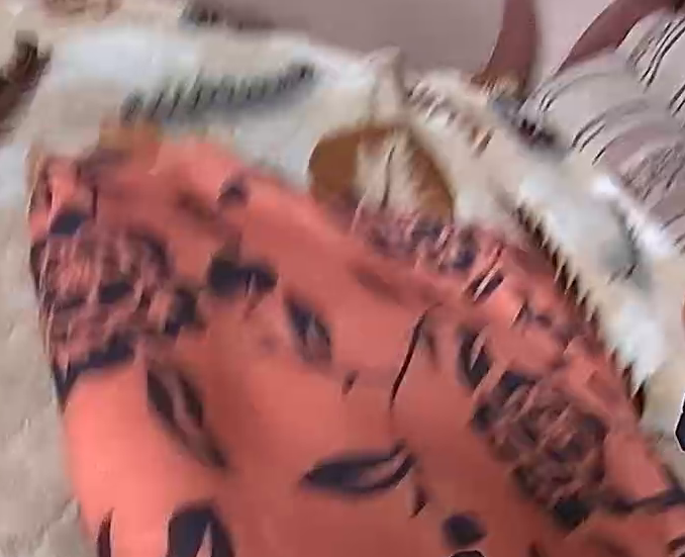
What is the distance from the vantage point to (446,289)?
0.25 metres

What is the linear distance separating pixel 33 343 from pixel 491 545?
16.0cm

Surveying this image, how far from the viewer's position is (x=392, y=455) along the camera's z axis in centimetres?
16.3

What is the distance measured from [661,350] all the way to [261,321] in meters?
0.28

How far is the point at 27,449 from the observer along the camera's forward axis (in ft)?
0.53

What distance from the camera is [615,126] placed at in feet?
2.31

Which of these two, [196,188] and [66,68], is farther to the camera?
[66,68]

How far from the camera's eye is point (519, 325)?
0.817 ft

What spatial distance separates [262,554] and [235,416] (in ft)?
0.12

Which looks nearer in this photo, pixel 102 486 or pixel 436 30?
pixel 102 486

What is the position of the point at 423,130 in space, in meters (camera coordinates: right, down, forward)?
(0.070, -0.121, 0.499)

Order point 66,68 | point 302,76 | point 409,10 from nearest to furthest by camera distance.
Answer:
point 66,68, point 302,76, point 409,10

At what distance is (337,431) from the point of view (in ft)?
0.53

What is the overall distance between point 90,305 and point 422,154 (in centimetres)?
35.0

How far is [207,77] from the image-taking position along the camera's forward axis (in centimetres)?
41.1

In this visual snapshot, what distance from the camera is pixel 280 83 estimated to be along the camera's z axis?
17.80 inches

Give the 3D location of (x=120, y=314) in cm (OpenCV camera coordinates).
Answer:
(-5.9, 0.9, 15.9)

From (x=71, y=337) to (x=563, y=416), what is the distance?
169mm

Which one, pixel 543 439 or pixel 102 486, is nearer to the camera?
pixel 102 486

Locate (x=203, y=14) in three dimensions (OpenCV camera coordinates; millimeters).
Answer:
(-114, -247, 527)

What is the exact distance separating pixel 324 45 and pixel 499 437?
0.48 m

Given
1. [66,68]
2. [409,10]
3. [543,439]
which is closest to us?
[543,439]

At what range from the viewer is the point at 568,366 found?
0.24m
